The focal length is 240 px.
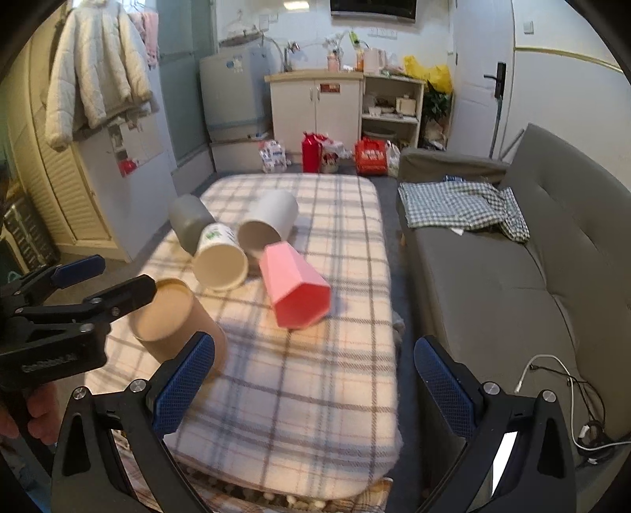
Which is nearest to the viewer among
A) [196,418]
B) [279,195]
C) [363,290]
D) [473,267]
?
[196,418]

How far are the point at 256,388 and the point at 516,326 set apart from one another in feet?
2.035

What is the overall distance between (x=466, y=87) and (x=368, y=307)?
1973 mm

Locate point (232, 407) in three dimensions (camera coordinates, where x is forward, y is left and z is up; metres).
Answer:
(0.201, 0.082, -0.141)

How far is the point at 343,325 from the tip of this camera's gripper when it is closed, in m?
0.149

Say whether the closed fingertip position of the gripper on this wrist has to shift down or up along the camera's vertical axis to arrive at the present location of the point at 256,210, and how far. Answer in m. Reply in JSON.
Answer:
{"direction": "up", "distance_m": 0.112}

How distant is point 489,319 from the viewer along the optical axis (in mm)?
479

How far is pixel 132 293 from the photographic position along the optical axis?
115 mm

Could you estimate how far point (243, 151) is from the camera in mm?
1825

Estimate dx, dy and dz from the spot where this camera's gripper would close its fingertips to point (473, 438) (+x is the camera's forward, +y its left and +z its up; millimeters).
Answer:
(-85, -43, -12)

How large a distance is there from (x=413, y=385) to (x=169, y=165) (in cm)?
183.9

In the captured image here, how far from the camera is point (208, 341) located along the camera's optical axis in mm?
100

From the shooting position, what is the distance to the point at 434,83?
1.349 meters

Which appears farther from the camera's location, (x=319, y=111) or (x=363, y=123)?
(x=363, y=123)

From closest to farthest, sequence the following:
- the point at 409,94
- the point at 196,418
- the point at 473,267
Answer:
the point at 196,418 → the point at 473,267 → the point at 409,94

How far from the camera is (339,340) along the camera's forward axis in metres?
0.257

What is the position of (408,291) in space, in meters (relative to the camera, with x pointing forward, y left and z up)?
(0.858, -0.345, -0.100)

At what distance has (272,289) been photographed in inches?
9.54

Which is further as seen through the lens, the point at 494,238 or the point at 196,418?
the point at 494,238

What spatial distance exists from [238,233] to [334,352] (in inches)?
8.03

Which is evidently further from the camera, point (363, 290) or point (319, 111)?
point (319, 111)

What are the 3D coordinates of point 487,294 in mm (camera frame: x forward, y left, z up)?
(534, -464, -79)

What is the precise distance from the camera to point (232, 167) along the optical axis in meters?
1.939

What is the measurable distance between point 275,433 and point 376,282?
221mm

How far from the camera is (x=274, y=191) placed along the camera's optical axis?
371mm

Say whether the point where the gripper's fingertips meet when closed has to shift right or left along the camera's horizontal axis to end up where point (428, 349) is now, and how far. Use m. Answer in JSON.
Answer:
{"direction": "right", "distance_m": 0.048}

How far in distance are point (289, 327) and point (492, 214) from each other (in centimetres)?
83.6
